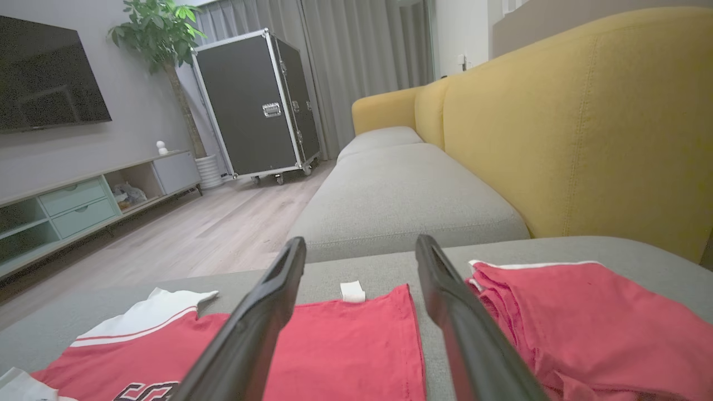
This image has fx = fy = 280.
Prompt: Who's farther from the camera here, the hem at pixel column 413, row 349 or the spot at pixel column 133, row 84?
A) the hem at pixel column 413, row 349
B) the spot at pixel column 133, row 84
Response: B

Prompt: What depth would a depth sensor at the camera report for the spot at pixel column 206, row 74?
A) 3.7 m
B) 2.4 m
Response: B

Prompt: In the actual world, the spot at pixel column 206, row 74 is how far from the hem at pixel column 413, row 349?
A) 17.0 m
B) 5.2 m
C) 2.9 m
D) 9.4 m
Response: C

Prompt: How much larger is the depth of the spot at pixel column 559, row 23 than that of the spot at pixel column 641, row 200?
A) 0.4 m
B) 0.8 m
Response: A

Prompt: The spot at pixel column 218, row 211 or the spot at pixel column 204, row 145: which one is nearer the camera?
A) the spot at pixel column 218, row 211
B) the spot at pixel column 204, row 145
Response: A

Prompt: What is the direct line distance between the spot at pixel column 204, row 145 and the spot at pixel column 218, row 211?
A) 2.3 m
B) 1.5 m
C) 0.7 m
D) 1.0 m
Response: B

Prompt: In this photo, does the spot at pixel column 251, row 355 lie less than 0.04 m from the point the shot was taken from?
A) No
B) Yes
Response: A

